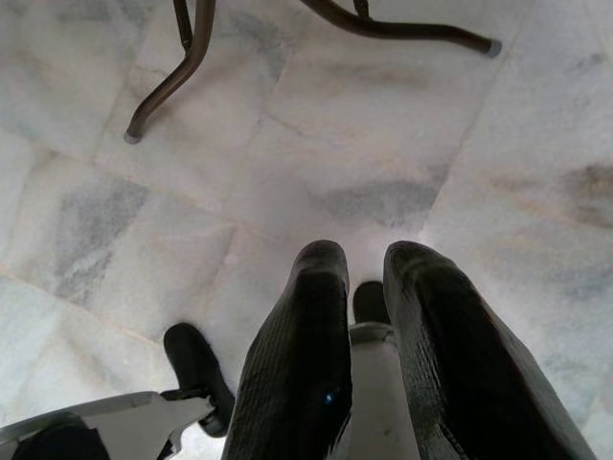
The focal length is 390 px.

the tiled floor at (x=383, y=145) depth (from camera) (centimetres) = 64.9
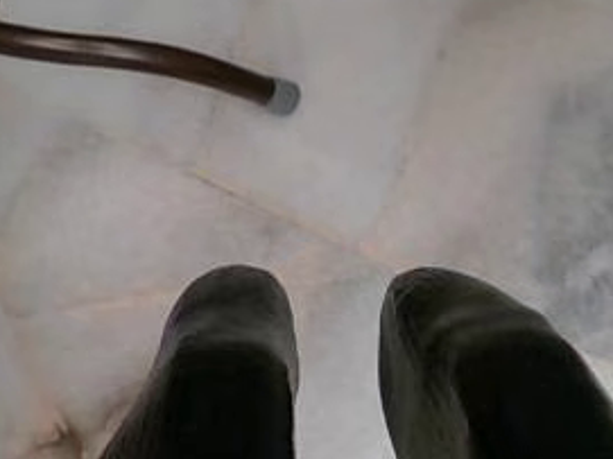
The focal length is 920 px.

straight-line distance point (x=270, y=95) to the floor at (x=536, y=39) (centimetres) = 22.3
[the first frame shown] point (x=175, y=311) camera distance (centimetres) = 67.9
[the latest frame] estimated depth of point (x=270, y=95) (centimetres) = 69.6
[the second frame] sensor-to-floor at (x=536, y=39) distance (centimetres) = 75.3
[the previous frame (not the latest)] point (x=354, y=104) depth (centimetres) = 66.4
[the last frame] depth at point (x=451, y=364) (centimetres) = 7.7
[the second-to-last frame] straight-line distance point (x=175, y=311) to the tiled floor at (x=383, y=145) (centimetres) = 46.1
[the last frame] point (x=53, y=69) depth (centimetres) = 72.6
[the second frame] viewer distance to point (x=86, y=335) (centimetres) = 67.7
